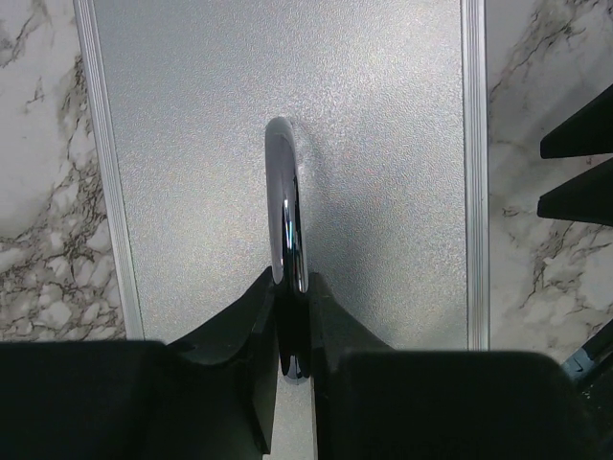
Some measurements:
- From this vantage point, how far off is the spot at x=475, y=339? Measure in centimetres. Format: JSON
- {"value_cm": 14.5}
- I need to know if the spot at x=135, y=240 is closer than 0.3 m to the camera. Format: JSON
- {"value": true}
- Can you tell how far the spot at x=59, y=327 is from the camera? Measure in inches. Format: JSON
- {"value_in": 13.6}
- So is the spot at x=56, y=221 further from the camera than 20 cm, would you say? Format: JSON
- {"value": true}
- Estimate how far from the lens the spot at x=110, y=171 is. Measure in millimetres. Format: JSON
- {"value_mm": 154}
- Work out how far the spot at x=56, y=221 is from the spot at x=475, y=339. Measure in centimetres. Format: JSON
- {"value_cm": 34.6}
